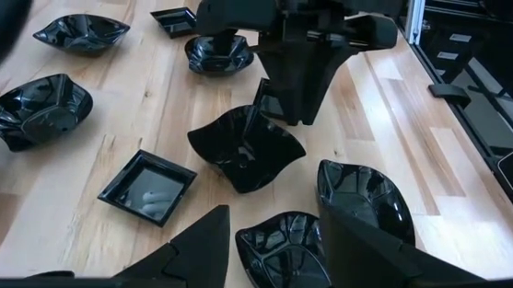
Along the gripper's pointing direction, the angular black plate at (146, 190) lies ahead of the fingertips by 5.9 inches.
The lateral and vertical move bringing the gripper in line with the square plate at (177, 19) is 4.7 inches left and 4.5 inches up.
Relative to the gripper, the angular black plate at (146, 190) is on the left.
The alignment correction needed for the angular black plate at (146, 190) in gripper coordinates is 4.1 inches left and 2.2 inches down.
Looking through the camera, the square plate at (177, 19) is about 17.6 inches away.
